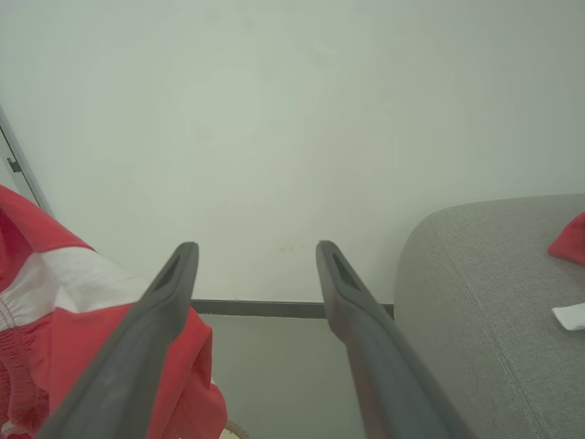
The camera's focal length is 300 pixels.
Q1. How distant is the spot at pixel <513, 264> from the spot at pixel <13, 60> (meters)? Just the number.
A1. 0.949

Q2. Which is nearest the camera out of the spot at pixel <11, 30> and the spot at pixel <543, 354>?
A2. spot at pixel <543, 354>

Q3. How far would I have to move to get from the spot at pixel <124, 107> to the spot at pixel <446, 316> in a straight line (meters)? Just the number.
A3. 0.672

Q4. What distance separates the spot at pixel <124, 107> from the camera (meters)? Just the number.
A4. 0.595

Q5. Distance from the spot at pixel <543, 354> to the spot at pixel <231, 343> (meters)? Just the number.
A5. 0.614

